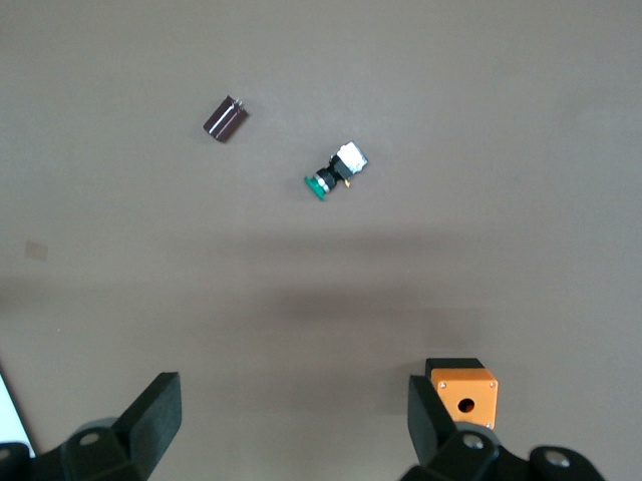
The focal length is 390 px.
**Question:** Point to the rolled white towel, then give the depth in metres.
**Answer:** no rolled white towel visible

**Question:** Quick sanity check: the capacitor more than 0.69 meters out from the camera?
**Answer:** no

**Question:** How far into the scene is the button, counting from the camera? (in metres)
**Answer:** 0.484

